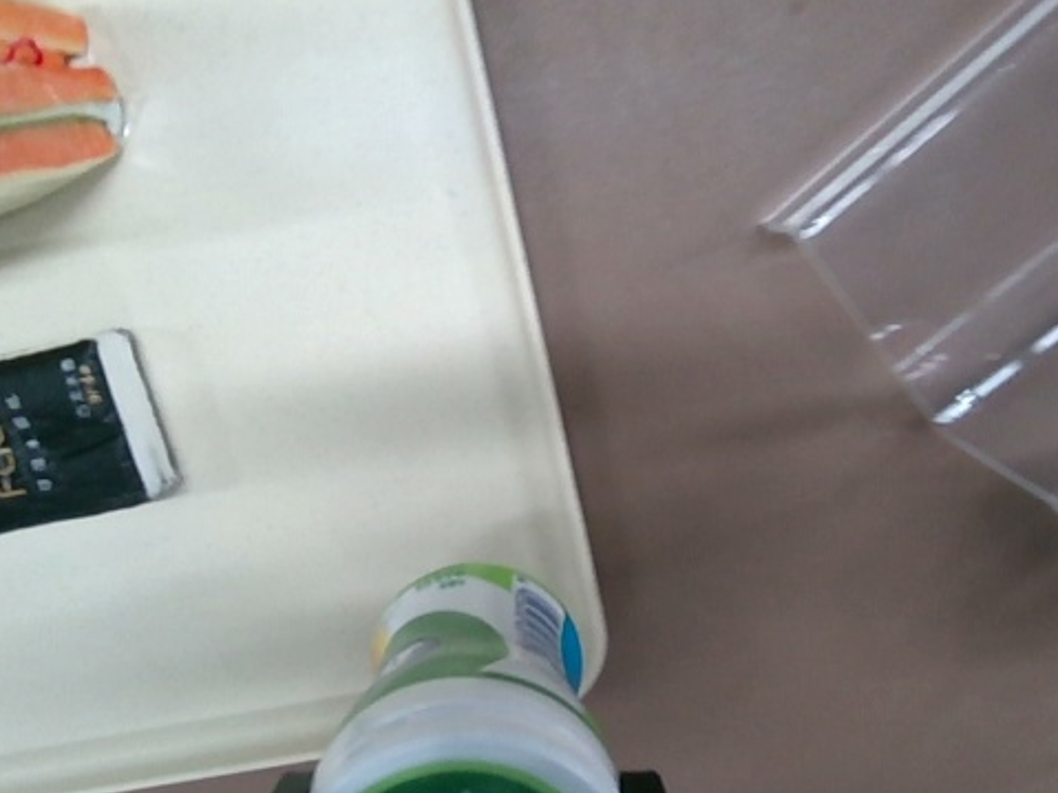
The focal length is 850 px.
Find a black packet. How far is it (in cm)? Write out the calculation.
Location: (38, 438)
Edges: (11, 359), (45, 521)
Span in the image = √((45 - 11)² + (521 - 359)²) = 166 px
True span ≈ 5.1 cm
Distance = focal length × true span / span in the image = 850 × 5.1 / 166 = 26.1 cm
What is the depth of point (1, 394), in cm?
25.7
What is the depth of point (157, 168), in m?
0.263
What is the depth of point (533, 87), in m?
0.254
